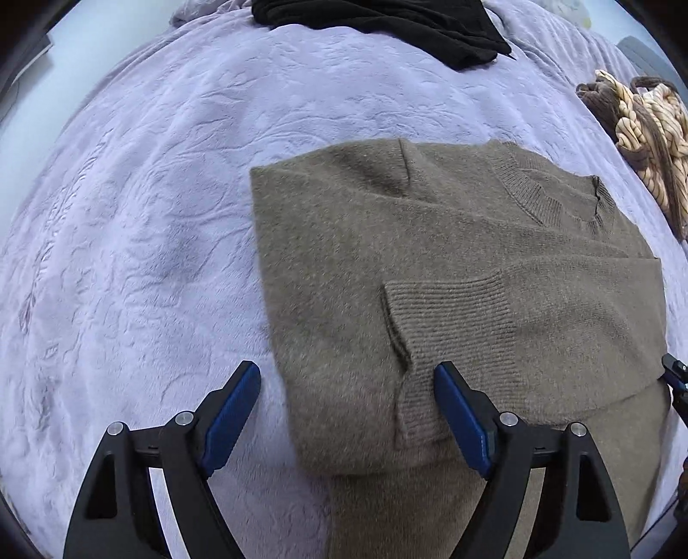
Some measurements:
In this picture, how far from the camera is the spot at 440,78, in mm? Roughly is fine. 206 millimetres.
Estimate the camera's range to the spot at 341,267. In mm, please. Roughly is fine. 126 millimetres.
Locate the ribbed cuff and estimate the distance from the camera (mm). 452,310, 128 millimetres
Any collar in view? Yes.
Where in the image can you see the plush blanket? 128,214
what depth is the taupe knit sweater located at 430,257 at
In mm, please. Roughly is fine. 136 millimetres.
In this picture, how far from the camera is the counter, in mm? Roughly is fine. Counter not found.
